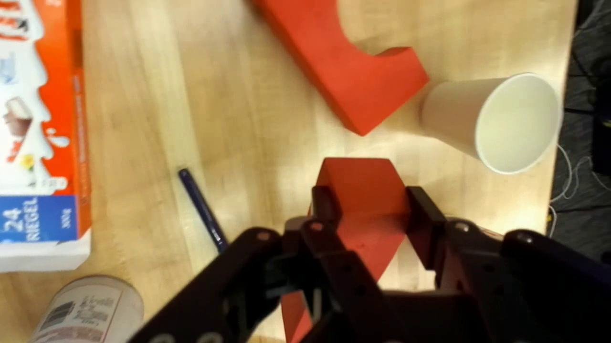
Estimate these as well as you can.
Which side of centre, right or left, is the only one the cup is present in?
right
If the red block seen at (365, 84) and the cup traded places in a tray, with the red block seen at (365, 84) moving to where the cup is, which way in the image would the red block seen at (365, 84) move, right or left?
right
